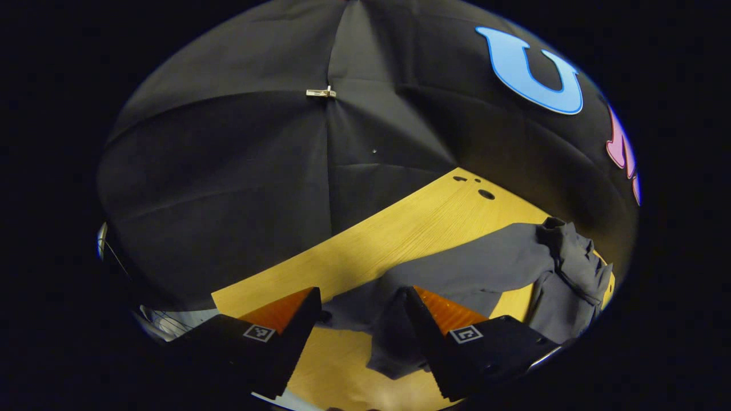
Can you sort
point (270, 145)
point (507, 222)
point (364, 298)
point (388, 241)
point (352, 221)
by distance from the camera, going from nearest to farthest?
point (364, 298) < point (388, 241) < point (507, 222) < point (270, 145) < point (352, 221)

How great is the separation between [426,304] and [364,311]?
73mm

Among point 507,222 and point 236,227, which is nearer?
point 507,222

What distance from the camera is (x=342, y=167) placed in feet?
2.017

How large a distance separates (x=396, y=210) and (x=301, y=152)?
366 mm

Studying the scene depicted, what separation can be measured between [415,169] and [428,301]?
590 millimetres

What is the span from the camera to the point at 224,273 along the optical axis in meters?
0.476

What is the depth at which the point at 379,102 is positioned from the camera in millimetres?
512

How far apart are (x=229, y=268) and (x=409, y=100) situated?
2.987 ft

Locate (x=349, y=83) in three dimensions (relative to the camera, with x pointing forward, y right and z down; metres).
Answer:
(0.463, -0.050, -0.473)

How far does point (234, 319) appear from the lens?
2.68 inches

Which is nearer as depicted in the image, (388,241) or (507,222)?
(388,241)

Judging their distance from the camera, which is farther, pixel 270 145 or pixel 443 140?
pixel 443 140

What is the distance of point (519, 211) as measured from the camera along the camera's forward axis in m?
0.380

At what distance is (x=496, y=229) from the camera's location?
309 mm

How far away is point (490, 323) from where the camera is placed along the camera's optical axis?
64 millimetres

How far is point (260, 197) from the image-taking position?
1.597ft

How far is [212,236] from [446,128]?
33.41 inches

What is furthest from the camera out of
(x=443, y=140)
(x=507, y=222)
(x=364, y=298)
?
(x=443, y=140)

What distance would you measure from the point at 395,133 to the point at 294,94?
1.174 feet

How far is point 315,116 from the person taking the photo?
481 mm

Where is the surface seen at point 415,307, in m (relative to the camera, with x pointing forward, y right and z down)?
(0.119, 0.039, 0.086)

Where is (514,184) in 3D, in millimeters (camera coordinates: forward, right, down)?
(450, 491, -95)
